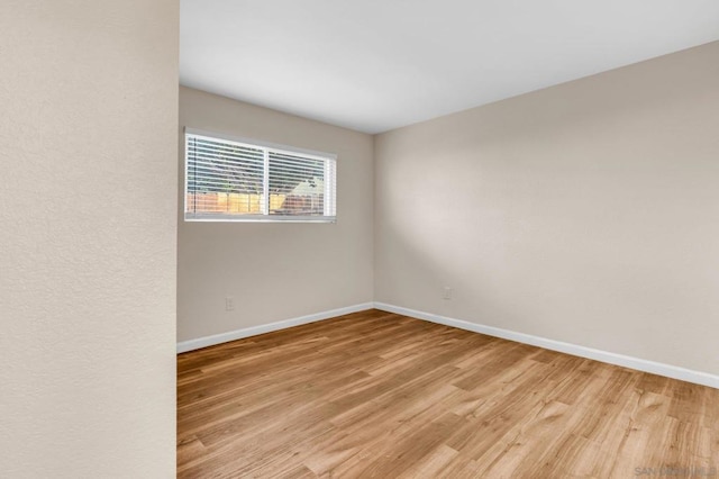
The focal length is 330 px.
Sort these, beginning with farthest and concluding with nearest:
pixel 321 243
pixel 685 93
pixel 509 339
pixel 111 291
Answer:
pixel 321 243, pixel 509 339, pixel 685 93, pixel 111 291

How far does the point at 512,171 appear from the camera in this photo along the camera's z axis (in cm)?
344

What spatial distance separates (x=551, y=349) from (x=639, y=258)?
1.10m

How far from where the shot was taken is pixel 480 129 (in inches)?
145

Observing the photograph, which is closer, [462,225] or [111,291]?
[111,291]

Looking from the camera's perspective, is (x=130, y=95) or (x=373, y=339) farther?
(x=373, y=339)

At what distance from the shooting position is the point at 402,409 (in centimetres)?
211

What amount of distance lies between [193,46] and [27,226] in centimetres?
205

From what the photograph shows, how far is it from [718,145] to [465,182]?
1969 millimetres

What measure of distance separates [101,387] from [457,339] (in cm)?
312

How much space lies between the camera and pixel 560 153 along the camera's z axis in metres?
3.12

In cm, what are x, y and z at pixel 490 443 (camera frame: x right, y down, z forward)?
(69, 108, 177)

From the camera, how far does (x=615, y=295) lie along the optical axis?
2.82 metres

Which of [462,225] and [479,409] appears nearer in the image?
[479,409]

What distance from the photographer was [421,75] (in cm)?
291

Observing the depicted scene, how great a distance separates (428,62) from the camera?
267 centimetres

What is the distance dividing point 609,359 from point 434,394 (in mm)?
1692

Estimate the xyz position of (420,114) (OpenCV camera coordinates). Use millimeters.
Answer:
(719, -1472, 3926)

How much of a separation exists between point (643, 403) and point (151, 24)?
10.8 feet

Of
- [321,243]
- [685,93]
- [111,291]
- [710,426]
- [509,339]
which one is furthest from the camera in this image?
[321,243]

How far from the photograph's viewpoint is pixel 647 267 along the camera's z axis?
2.67m

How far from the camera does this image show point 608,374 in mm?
2617

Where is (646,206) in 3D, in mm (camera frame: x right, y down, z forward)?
(2294, -265, 2670)
